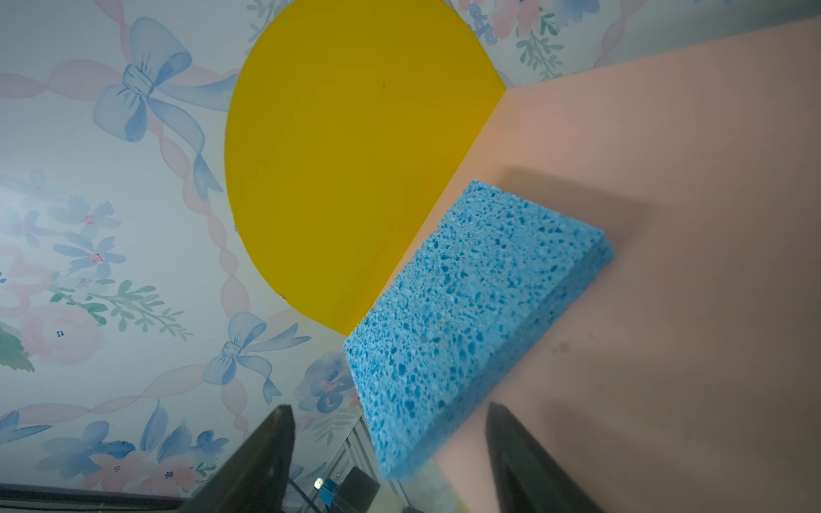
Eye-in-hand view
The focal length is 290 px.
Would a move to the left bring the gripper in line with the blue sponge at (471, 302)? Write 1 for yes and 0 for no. 0
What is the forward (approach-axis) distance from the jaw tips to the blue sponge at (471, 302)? About 4.2 cm.
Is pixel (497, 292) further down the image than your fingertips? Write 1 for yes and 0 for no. 0.
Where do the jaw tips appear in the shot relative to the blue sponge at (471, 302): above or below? Below.
